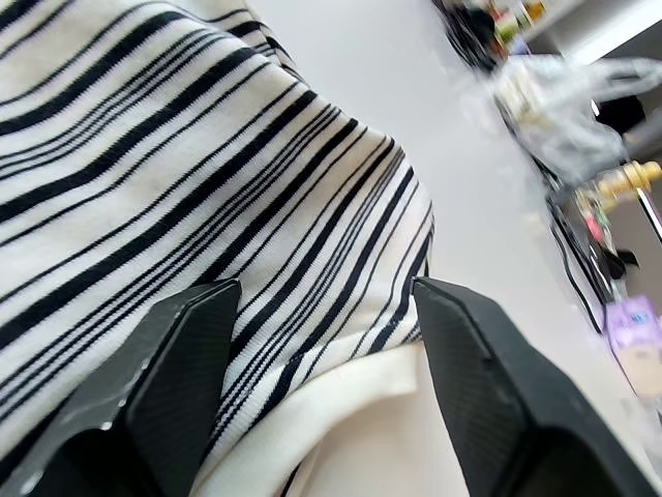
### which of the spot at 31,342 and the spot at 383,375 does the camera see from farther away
the spot at 383,375

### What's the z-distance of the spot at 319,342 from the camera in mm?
105 mm

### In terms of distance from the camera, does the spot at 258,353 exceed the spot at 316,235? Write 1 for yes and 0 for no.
0

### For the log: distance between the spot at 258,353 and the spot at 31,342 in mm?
52 mm

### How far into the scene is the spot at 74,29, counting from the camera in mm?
86 mm

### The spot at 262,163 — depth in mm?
108 mm

